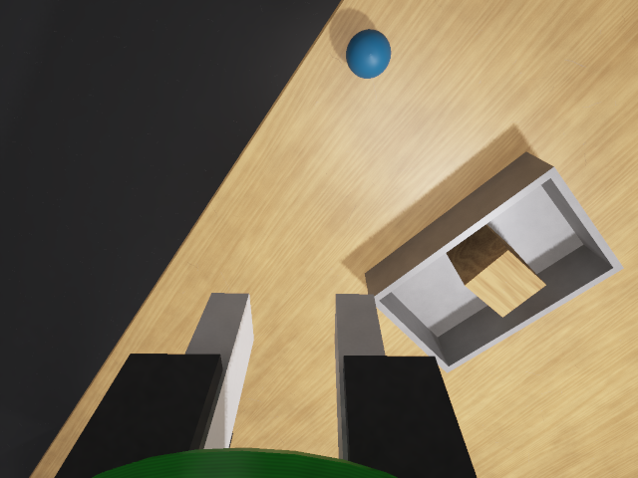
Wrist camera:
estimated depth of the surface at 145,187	114.3 cm
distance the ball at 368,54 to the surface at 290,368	41.0 cm
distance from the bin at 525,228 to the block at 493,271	10.0 cm
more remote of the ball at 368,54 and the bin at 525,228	the bin
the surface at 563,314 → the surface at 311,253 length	33.2 cm
